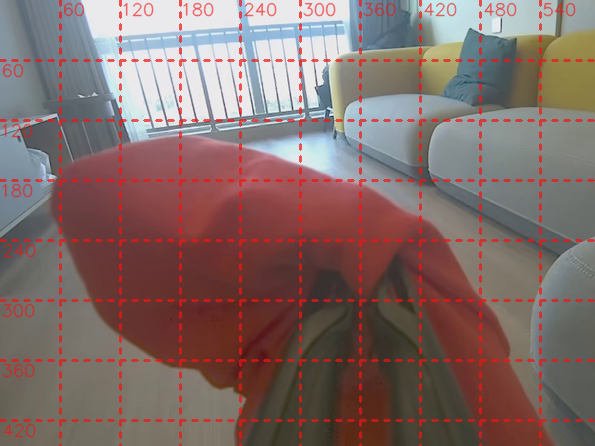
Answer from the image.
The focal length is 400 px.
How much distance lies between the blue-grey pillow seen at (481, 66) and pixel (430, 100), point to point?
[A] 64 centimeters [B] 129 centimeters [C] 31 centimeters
C
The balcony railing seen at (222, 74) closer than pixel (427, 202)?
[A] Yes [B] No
B
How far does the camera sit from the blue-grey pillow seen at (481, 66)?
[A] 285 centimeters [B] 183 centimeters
B
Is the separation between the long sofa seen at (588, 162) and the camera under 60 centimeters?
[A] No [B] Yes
A
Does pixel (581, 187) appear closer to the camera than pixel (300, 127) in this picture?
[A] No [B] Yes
B
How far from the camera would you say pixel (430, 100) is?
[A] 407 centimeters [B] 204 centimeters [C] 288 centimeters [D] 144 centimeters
B
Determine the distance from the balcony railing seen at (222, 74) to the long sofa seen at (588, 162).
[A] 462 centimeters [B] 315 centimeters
B
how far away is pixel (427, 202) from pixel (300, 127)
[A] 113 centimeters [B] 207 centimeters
B
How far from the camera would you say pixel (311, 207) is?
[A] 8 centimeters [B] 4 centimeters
A
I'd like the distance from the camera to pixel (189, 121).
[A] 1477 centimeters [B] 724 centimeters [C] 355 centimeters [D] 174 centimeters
C
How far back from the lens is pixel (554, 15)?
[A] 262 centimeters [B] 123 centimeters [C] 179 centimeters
C
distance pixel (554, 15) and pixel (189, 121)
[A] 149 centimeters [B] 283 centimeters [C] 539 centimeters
B
